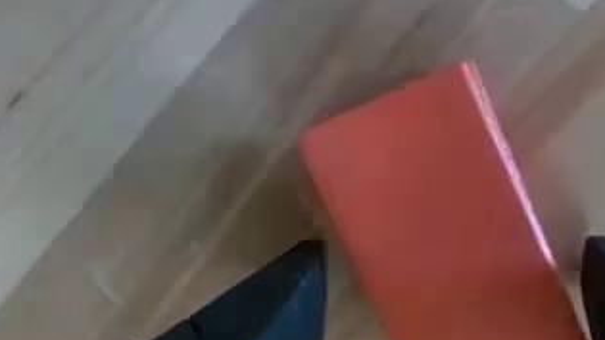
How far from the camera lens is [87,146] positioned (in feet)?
0.38

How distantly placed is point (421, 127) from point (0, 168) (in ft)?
0.24

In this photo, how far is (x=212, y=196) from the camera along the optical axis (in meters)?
0.11

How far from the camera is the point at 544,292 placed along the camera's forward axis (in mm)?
95

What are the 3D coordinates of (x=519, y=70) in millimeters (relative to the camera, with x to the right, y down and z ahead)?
(38, -17, 105)

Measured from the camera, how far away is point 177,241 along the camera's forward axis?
0.379ft

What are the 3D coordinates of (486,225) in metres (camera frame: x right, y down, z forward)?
(0.029, 0.009, 0.095)

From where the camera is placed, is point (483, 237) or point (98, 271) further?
point (98, 271)

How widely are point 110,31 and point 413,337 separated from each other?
0.07 m

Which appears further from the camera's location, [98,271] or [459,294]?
[98,271]

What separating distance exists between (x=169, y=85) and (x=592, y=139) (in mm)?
75

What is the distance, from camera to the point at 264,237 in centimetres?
11.4

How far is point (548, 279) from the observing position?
0.09 m

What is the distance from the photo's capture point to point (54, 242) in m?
0.12

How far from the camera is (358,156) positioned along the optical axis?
0.10 meters

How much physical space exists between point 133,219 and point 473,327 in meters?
0.06

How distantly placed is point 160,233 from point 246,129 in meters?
0.02

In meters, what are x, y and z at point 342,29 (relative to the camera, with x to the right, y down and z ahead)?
(0.007, -0.024, 0.108)

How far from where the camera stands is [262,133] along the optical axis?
0.366 feet
